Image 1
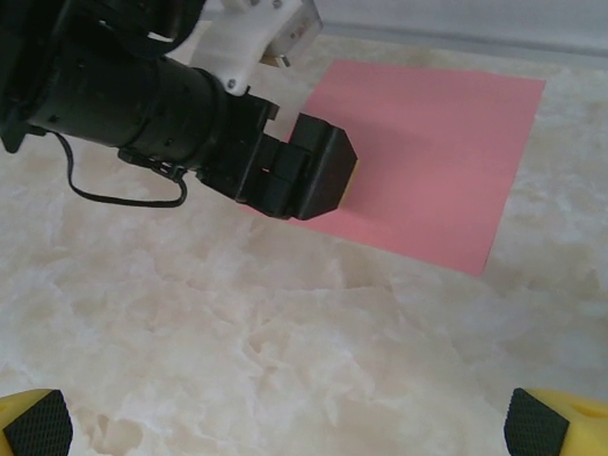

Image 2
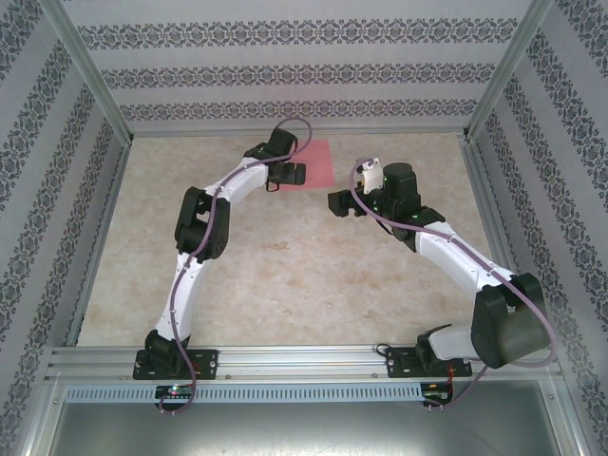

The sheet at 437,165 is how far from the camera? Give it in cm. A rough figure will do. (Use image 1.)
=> 36 cm.
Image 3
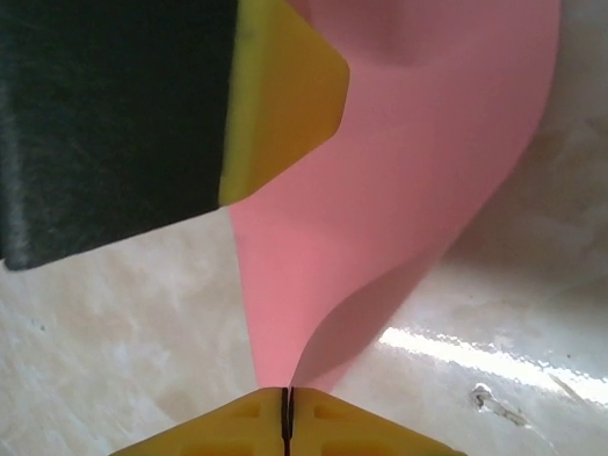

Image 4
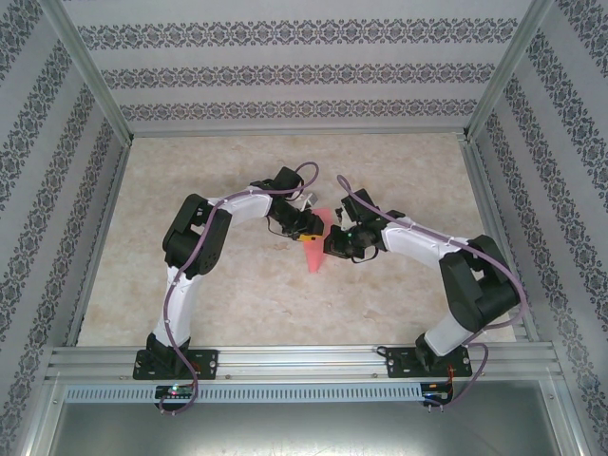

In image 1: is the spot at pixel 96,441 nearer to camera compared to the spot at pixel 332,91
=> Yep.
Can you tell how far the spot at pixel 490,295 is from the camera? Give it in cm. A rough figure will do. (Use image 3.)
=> 12 cm.
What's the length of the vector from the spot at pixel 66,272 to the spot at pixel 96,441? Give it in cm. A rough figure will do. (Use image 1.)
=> 16 cm.
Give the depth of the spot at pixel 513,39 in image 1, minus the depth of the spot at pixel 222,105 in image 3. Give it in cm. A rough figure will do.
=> 37 cm.
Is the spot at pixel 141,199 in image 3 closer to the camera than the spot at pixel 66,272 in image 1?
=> Yep.
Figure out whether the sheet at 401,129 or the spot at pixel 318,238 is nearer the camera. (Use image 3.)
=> The sheet at 401,129.
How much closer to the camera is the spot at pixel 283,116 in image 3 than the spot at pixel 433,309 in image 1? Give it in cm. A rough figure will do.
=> 22 cm.
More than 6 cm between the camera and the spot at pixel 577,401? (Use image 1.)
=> Yep.
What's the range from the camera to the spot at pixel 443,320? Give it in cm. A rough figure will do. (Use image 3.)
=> 12 cm.
